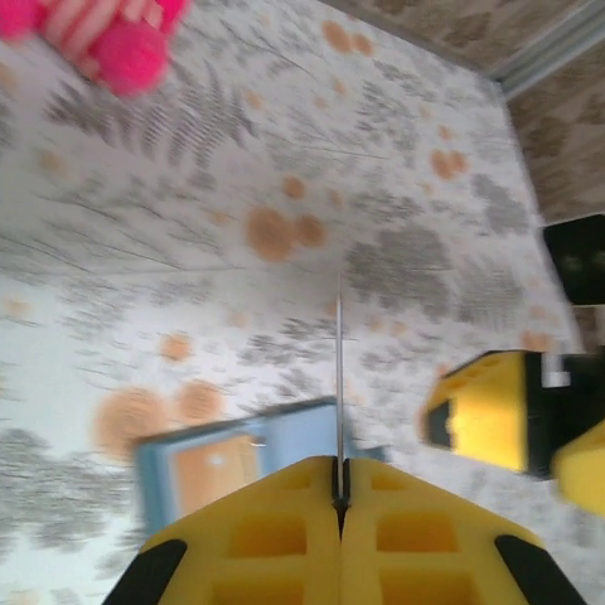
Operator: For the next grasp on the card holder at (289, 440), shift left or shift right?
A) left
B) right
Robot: A
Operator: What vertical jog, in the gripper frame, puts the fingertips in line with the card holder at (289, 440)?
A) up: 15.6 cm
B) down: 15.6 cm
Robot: B
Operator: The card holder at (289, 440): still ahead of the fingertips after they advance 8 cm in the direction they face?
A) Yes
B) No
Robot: A
